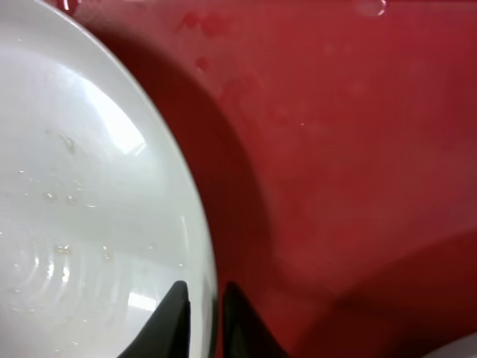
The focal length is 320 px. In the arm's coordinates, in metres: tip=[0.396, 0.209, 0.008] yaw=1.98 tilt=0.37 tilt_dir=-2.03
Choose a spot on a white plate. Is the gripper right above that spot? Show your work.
White plate: pixel (44, 189)
Going straight down, the gripper lands at: (212, 281)
Error right in the image ~ -0.064 m
Error up in the image ~ 0.027 m
Image right, in the arm's axes = (cos(yaw), sin(yaw)) = (cos(1.98), sin(1.98)) = (-0.398, 0.917)
Image up, in the arm's axes = (-sin(yaw), cos(yaw)) = (-0.917, -0.398)
Move = error right * image right + error up * image up = -0.064 * (-0.398, 0.917) + 0.027 * (-0.917, -0.398) = (0.001, -0.069) m
Target = tip + move = (0.396, 0.209) + (0.001, -0.069) = (0.397, 0.140) m
Distance to move = sqrt(0.001**2 + (-0.069)**2) = 0.069 m
Lined up (within 0.02 m)? 0.069 >= 0.02, so no
